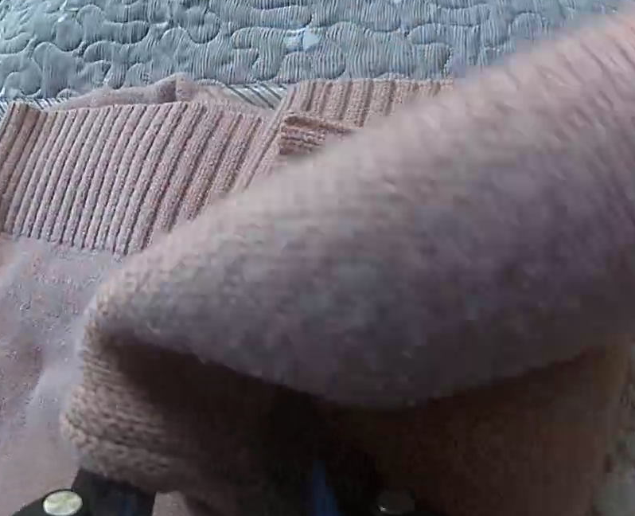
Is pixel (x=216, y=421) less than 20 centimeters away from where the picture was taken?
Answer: Yep
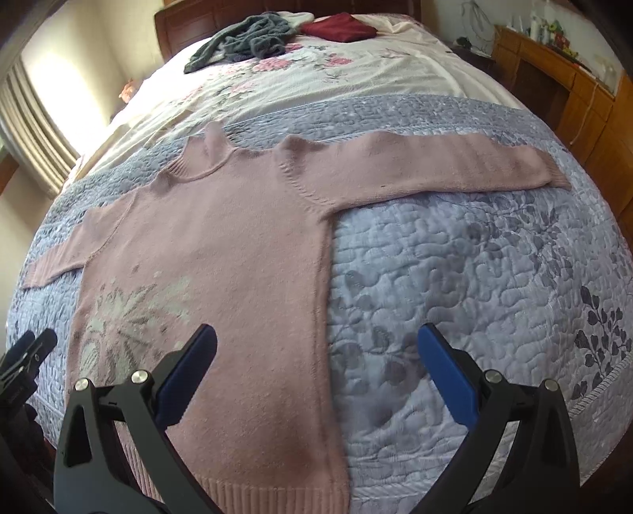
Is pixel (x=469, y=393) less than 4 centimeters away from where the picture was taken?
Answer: Nope
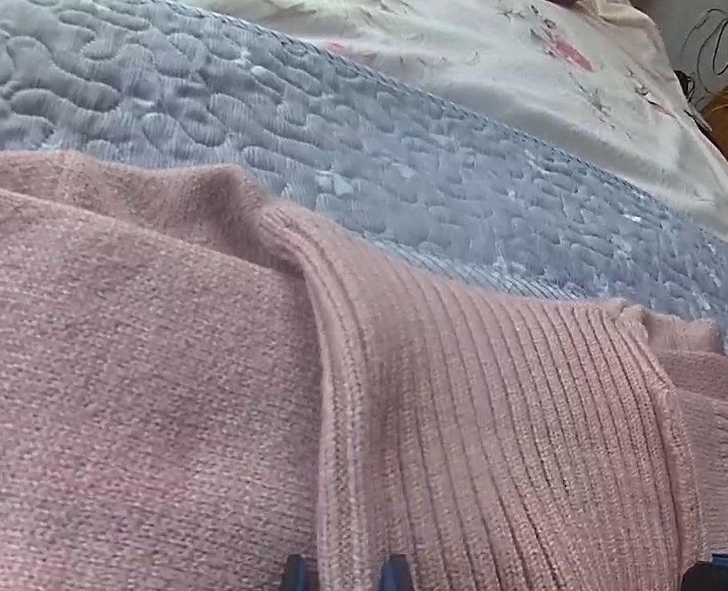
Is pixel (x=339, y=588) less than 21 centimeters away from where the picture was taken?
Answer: Yep
